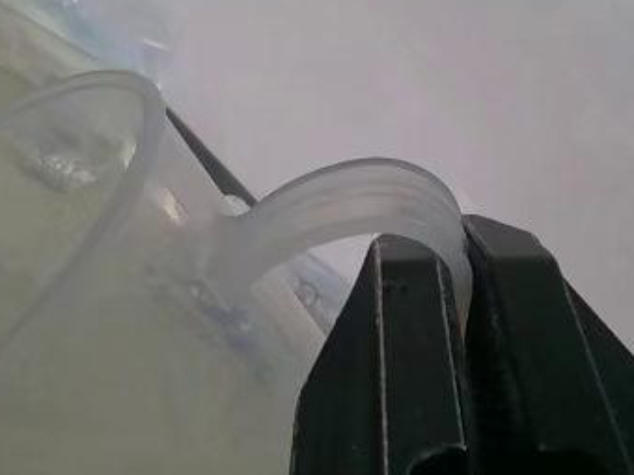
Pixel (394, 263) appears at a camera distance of 3.1 inches.
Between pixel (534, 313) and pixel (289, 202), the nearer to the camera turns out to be pixel (534, 313).
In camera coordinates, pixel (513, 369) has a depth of 2.6 inches.
